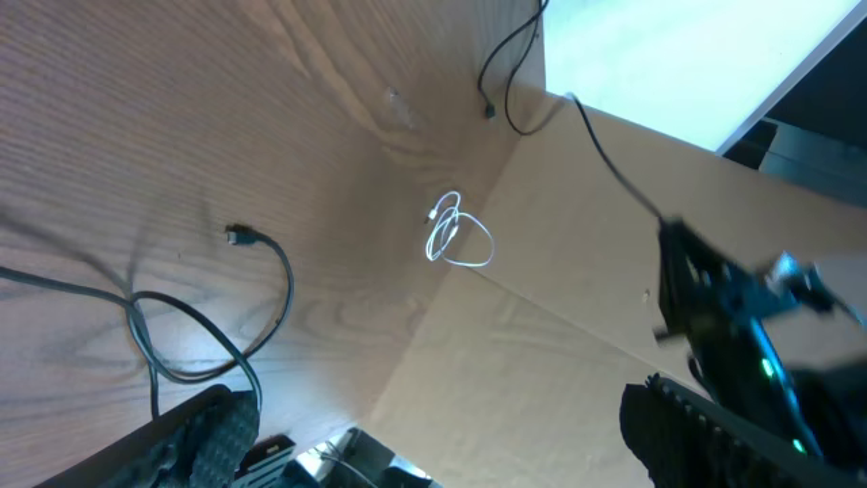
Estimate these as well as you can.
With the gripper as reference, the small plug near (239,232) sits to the left.
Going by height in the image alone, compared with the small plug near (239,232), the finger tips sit lower.
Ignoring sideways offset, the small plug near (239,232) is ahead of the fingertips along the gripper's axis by 23.6 centimetres.
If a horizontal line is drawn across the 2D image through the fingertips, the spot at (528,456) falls below it.
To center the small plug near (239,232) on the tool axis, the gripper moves 15.1 centimetres to the left and 6.7 centimetres down.
